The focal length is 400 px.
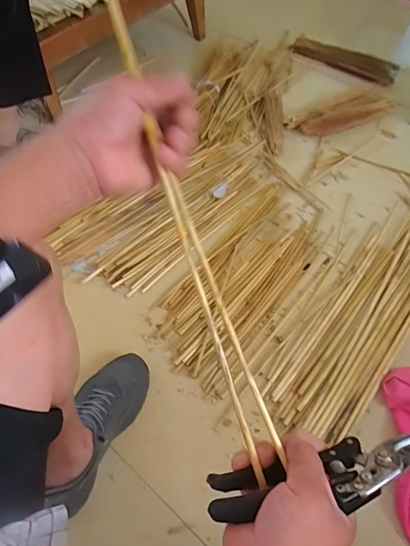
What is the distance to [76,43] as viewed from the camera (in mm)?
1061

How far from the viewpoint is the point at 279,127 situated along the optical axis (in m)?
1.111

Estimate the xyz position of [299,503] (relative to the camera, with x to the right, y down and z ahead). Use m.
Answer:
(0.067, 0.164, 0.285)

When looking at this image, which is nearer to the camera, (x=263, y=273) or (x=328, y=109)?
(x=263, y=273)

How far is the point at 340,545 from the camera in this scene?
0.943 ft

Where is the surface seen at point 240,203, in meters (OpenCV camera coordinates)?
(0.089, -0.174, 1.010)

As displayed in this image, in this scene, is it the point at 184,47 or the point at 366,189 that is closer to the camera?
the point at 366,189

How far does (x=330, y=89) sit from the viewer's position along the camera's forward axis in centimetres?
121.9

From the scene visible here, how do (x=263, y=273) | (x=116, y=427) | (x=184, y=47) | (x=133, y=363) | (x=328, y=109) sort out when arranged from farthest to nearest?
(x=184, y=47)
(x=328, y=109)
(x=263, y=273)
(x=133, y=363)
(x=116, y=427)

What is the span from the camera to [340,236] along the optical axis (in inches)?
37.31

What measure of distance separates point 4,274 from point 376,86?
1224 mm

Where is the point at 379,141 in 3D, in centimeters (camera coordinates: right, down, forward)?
(47.5, -35.8, 109.8)

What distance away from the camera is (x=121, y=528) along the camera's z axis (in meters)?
0.666

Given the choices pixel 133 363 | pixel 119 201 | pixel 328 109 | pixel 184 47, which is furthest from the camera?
pixel 184 47

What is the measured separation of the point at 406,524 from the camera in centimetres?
62.8

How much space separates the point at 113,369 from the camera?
748 mm

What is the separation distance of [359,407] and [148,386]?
39.2 centimetres

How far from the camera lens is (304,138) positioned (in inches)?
44.39

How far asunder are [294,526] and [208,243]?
70.8 cm

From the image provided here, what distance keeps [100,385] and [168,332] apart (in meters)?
0.178

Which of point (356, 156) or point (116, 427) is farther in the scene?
point (356, 156)

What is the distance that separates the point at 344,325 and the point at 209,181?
0.492m

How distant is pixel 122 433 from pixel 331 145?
89.8cm
